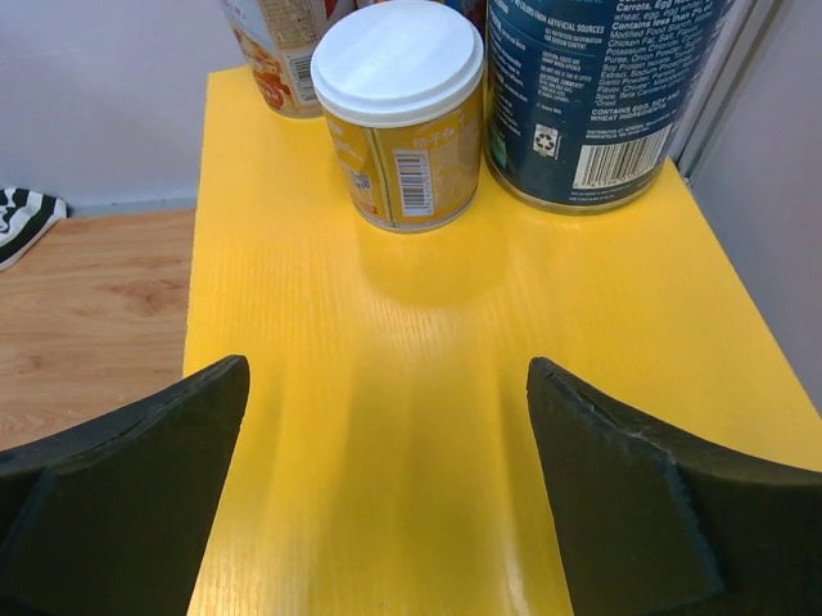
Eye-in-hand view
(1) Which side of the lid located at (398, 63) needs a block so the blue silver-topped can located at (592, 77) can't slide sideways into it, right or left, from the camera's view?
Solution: Right
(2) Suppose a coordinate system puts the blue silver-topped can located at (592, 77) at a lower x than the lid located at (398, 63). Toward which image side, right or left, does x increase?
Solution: Left
